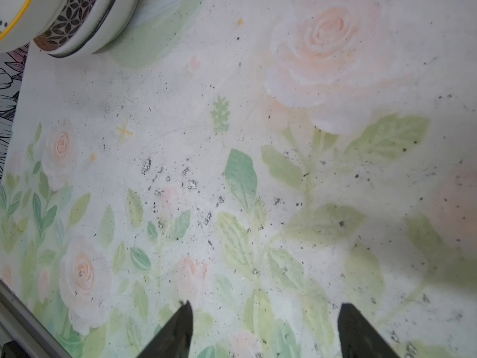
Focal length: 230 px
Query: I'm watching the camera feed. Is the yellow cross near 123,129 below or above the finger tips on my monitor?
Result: Above.
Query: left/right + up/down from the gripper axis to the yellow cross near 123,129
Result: Left 169 millimetres; up 24 millimetres.
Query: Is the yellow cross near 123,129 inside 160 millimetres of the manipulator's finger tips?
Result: Nope.
